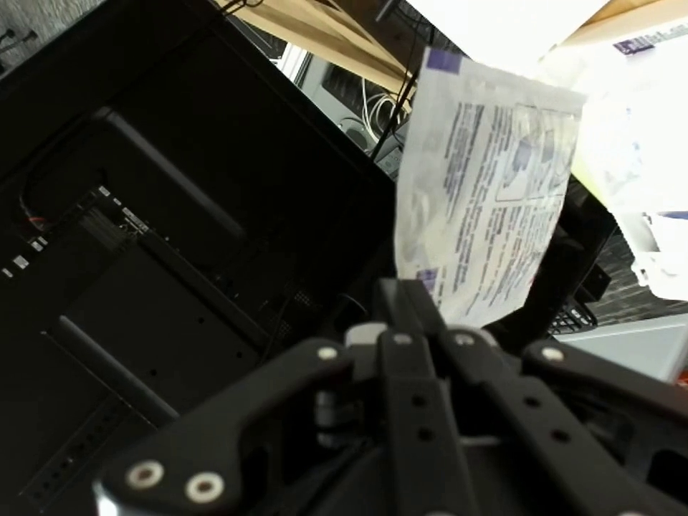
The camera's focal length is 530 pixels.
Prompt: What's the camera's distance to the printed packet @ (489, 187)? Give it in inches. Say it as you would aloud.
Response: Seven inches.

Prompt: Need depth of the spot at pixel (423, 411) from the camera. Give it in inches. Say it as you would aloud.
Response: Four inches.

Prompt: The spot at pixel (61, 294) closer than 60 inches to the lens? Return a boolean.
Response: True

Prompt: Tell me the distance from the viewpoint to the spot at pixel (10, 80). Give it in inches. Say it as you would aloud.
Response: Twenty-eight inches.

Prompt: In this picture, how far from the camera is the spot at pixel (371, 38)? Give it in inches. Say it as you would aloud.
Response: Sixty-four inches.

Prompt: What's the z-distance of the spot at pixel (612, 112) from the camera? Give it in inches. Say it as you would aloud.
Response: Fourteen inches.

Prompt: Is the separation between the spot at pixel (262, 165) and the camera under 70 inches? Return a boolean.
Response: True

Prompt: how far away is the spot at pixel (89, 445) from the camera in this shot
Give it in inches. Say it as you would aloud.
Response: Twenty-eight inches.

